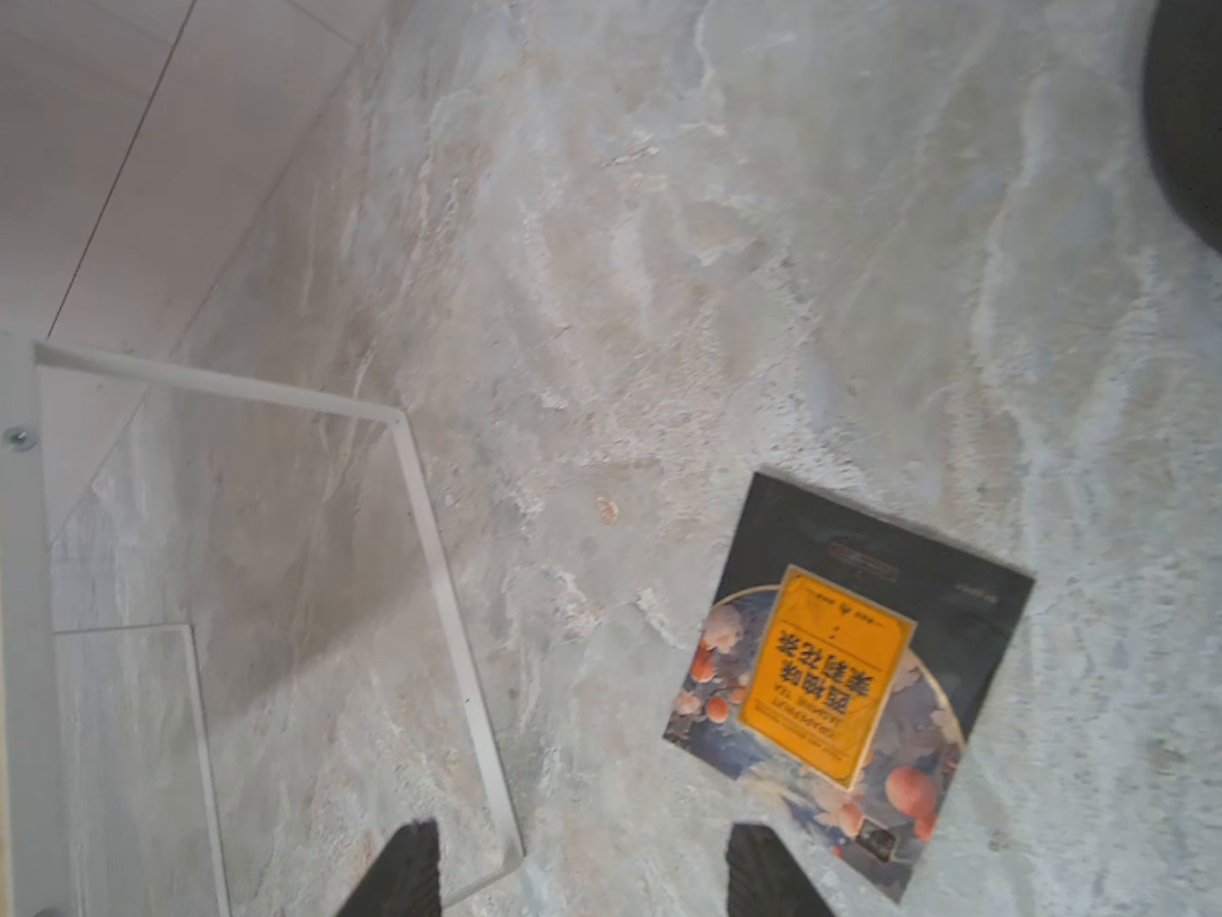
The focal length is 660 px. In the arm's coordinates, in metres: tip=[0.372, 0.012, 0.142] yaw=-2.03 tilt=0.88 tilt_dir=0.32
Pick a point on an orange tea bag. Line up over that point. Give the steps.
Orange tea bag: at (841, 677)
Spot straight below the gripper: (863, 710)
Error right in the image ≈ -0.006 m
Error up in the image ≈ 0.008 m
Image right, in the arm's axes = (cos(yaw), sin(yaw)) = (cos(-2.03), sin(-2.03)) = (-0.443, -0.896)
Image up, in the arm's axes = (-sin(yaw), cos(yaw)) = (0.896, -0.443)
Move = error right × image right + error up × image up = -0.006 × (-0.443, -0.896) + 0.008 × (0.896, -0.443) = (0.010, 0.002) m
Goal = tip + move = (0.372, 0.012) + (0.010, 0.002) = (0.382, 0.014) m
Length of the move = √(0.010² + 0.002²) = 0.010 m
Lined up before the move (within 0.02 m)? 0.010 < 0.02, so yes
